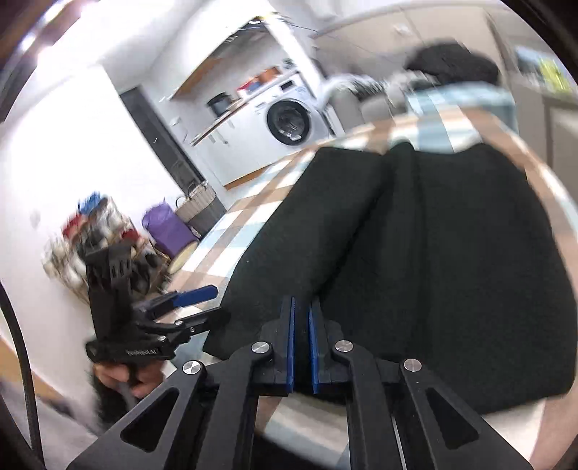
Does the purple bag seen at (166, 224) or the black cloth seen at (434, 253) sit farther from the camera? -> the purple bag
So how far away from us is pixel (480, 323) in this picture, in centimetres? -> 9.5 centimetres
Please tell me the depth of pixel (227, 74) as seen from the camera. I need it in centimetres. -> 216.0 centimetres
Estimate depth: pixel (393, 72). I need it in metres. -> 1.331 metres
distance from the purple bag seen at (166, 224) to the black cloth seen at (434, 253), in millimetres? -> 1770 millimetres
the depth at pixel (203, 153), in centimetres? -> 271.5 centimetres
